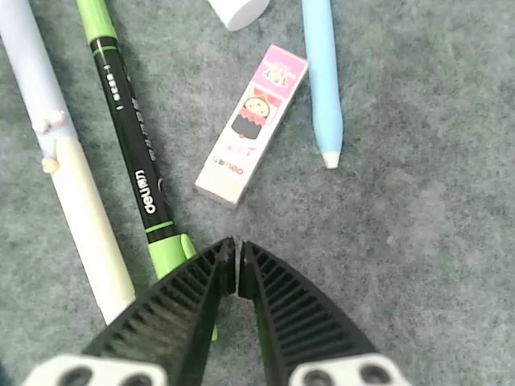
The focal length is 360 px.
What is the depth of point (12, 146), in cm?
13.0
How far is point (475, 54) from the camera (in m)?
0.158
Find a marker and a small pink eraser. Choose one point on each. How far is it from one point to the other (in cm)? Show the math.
Marker: pixel (317, 15), depth ≈ 14.0 cm
Small pink eraser: pixel (238, 150), depth ≈ 12.5 cm
Difference in the image plane ≈ 6.1 cm
Depth difference = 14.0 − 12.5 = 1.5 cm
Straight-line distance = √(difference in the image plane² + depth difference²) = √(6.1² + 1.5²) = 6.3 cm
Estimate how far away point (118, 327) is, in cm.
8.4
